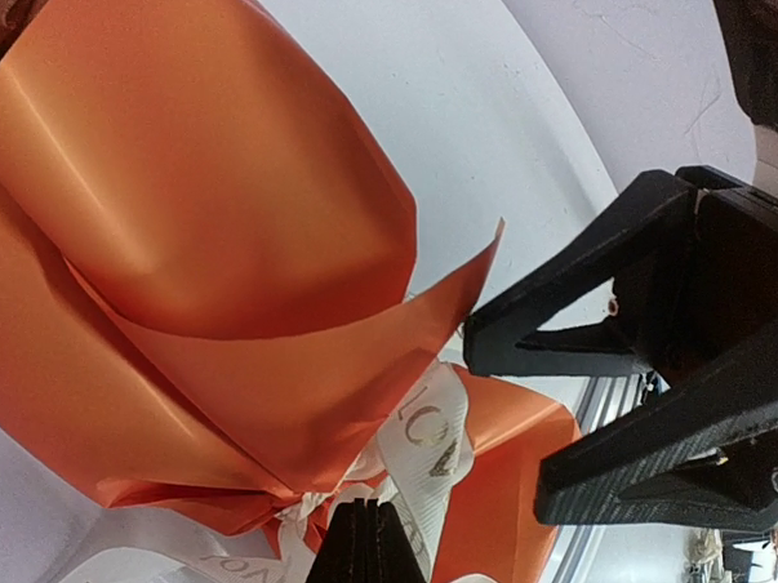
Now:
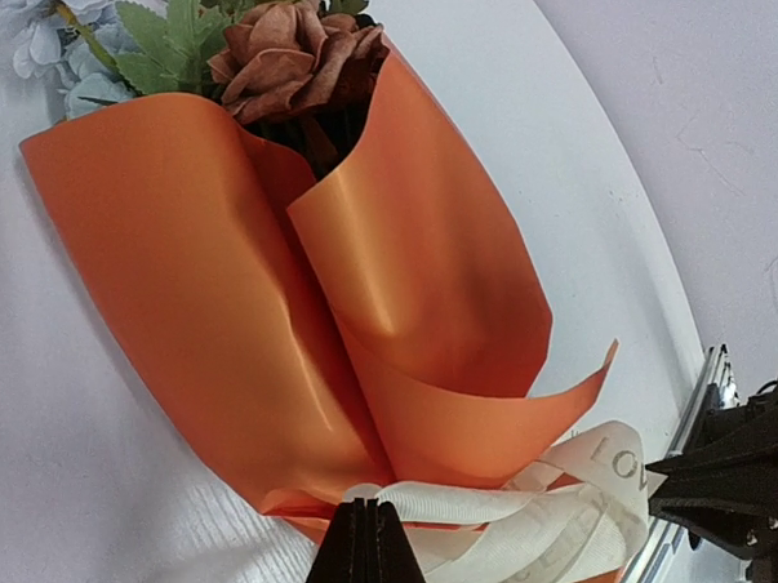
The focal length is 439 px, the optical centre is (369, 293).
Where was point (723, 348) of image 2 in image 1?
hidden
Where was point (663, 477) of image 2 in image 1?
moved
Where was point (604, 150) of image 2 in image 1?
[493, 24]
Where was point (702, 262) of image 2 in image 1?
[616, 130]
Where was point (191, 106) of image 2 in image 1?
out of view
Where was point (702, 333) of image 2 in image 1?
hidden
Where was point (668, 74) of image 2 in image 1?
out of view
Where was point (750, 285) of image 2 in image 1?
[671, 149]
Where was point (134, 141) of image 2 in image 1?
out of view
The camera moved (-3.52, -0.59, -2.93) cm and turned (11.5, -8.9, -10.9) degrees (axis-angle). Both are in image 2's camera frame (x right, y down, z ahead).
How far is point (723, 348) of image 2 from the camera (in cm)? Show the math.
Match in image 1: hidden, so can't triangulate
Depth ≈ 54.8 cm
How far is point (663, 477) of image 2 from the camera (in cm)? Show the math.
Match in image 1: it moved, so can't triangulate
Depth ≈ 13.1 cm
